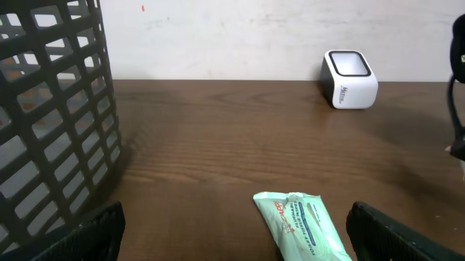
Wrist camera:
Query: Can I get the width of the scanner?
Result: 12.0 centimeters
